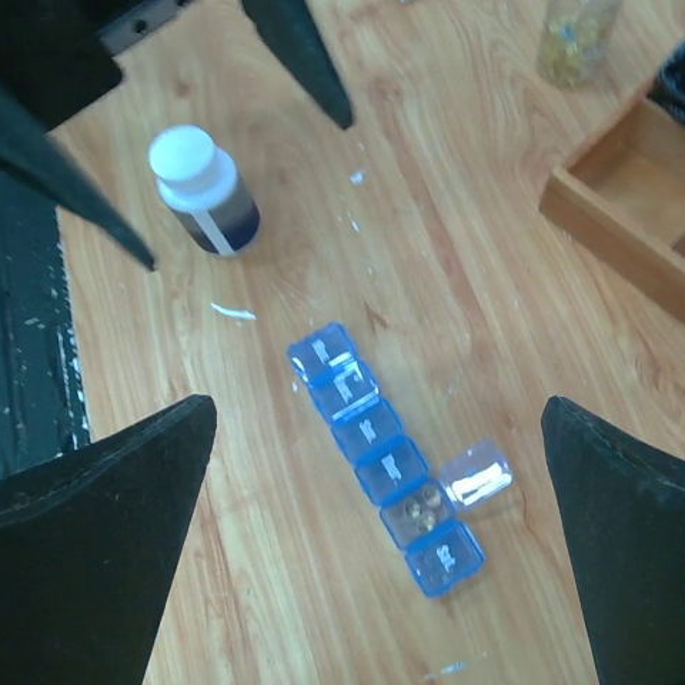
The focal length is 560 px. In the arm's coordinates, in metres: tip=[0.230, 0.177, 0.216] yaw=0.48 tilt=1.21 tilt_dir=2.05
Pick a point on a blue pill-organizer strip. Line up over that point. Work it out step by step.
Blue pill-organizer strip: pixel (441, 550)
Spot straight below the gripper: (395, 479)
Gap right in the image ≈ 0.026 m
Gap up in the image ≈ -0.039 m
Image right, in the arm's axes = (cos(yaw), sin(yaw)) = (cos(0.48), sin(0.48)) = (0.887, 0.462)
Image up, in the arm's axes = (-sin(yaw), cos(yaw)) = (-0.462, 0.887)
Move = gap right * image right + gap up * image up = 0.026 * (0.887, 0.462) + (-0.039) * (-0.462, 0.887) = (0.041, -0.023) m
Goal = tip + move = (0.230, 0.177) + (0.041, -0.023) = (0.271, 0.154) m
Length of the move = sqrt(0.041^2 + (-0.023)^2) = 0.047 m
Lined up before moving (within 0.02 m)? 0.047 >= 0.02, so no
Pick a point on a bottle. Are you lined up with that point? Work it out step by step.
Bottle: pixel (200, 184)
Spot straight below the gripper: (395, 479)
Gap right in the image ≈ -0.115 m
Gap up in the image ≈ 0.166 m
Image right, in the arm's axes = (cos(yaw), sin(yaw)) = (cos(0.48), sin(0.48)) = (0.887, 0.462)
Image up, in the arm's axes = (-sin(yaw), cos(yaw)) = (-0.462, 0.887)
Move = gap right * image right + gap up * image up = -0.115 * (0.887, 0.462) + 0.166 * (-0.462, 0.887) = (-0.179, 0.094) m
Goal = tip + move = (0.230, 0.177) + (-0.179, 0.094) = (0.051, 0.271) m
Length of the move = sqrt((-0.179)^2 + 0.094^2) = 0.202 m
Lined up (within 0.02 m)? 0.202 >= 0.02, so no
